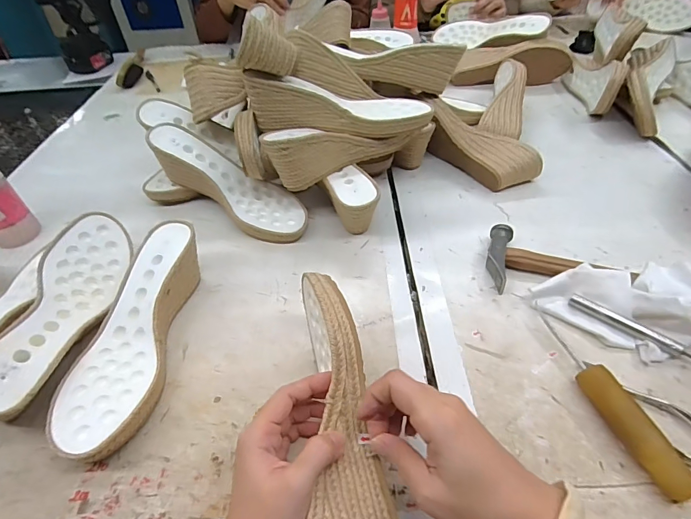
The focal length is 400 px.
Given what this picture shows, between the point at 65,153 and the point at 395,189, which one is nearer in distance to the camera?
the point at 395,189

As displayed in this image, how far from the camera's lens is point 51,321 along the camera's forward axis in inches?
15.20

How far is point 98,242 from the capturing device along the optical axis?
18.44 inches

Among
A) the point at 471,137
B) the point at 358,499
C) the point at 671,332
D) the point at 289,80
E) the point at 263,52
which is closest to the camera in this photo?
the point at 358,499

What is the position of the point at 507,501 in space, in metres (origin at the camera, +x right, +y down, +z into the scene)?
(0.090, 0.134, 0.222)

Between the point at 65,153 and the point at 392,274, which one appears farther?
the point at 65,153

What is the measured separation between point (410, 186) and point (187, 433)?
0.437 metres

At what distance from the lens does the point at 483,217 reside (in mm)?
544

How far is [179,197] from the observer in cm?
58.9

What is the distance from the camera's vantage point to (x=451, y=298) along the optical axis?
17.68 inches

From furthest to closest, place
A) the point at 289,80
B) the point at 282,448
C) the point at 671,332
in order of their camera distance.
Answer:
the point at 289,80, the point at 671,332, the point at 282,448

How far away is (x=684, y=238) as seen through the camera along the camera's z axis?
49.4 cm

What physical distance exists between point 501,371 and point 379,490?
168 millimetres

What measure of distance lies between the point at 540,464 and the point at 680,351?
0.179 metres

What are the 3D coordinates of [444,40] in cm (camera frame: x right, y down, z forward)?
(22.1, -48.8, 89.4)

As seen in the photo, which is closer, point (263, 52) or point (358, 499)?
point (358, 499)

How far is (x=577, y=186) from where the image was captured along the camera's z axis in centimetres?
58.4

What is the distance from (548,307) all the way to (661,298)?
0.317 feet

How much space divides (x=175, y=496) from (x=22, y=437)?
0.538 ft

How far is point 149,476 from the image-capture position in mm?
328

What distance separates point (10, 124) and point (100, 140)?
0.368 metres

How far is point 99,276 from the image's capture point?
0.454 metres

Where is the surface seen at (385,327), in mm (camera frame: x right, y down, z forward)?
(42, 72, 427)
